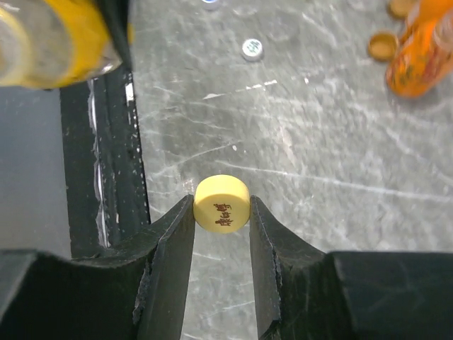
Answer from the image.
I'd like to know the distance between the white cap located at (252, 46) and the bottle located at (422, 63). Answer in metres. Taking depth into account, the white cap located at (252, 46) and the bottle located at (422, 63) are 0.218m apart.
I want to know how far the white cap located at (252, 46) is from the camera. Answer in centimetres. The distance from the camera to the white cap located at (252, 46) is 40.9cm.
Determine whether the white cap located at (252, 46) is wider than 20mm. yes
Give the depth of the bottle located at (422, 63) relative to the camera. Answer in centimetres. The z-distance from the camera to the bottle located at (422, 63) is 31.3cm.
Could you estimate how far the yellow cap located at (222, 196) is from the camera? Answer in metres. From the viewpoint of this photo, the yellow cap located at (222, 196) is 0.131m away.
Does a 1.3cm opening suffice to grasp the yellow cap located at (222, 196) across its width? no
